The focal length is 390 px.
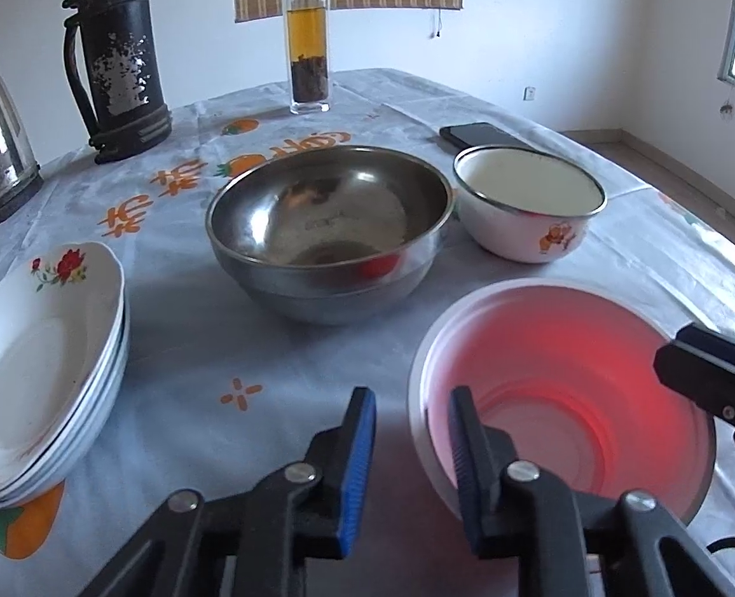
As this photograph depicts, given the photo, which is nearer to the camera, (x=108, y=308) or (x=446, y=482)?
(x=446, y=482)

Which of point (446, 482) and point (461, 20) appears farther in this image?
point (461, 20)

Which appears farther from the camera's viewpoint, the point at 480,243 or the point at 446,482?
the point at 480,243

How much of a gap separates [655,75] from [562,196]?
128.31 inches

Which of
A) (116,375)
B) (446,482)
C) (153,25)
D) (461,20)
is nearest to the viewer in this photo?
(446,482)

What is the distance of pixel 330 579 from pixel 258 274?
0.124 meters

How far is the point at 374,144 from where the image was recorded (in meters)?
0.392

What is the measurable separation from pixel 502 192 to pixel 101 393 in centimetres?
28.8

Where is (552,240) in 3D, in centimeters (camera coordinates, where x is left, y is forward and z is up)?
(-10.8, 20.9, 3.5)

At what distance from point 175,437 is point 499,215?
0.205m

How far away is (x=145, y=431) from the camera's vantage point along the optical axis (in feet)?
0.527

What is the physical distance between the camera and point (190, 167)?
0.381 m

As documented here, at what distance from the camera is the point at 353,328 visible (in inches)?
8.06

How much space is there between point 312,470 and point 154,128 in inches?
21.64

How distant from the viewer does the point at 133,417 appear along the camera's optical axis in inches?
6.53

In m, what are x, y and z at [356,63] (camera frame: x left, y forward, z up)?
(0.083, 1.675, 1.161)

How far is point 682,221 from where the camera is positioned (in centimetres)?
28.1

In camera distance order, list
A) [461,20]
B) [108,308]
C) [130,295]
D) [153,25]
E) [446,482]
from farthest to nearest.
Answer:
[461,20]
[153,25]
[130,295]
[108,308]
[446,482]

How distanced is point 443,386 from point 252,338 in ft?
0.370

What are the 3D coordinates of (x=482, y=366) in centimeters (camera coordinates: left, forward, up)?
(-4.7, 15.2, -2.8)

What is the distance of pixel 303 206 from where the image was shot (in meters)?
0.230

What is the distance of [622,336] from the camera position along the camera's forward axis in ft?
0.450

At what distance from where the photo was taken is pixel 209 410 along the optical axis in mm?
170
